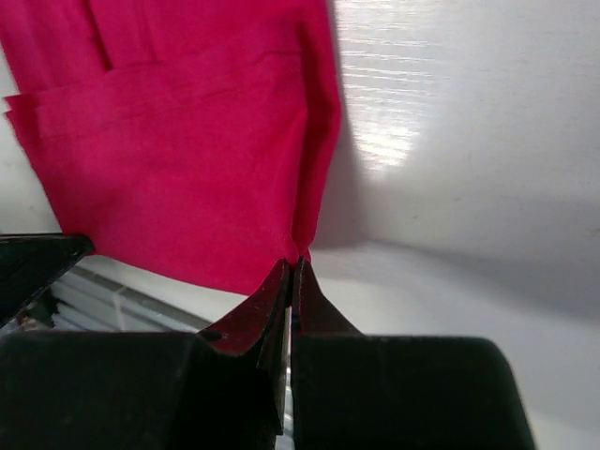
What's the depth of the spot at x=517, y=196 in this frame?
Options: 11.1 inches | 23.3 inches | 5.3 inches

5.3 inches

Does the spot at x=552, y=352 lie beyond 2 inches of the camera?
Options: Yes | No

Yes

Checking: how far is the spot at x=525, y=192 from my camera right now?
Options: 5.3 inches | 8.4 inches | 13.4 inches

5.3 inches

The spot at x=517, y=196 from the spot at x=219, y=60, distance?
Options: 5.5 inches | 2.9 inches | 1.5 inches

5.5 inches

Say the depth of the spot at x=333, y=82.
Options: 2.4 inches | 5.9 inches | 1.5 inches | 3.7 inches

5.9 inches

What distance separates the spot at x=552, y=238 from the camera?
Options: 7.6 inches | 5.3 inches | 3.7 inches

5.3 inches

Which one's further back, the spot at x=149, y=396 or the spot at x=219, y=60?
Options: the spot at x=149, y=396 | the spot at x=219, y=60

the spot at x=219, y=60

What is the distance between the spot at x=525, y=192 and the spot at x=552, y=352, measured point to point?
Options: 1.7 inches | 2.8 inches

2.8 inches

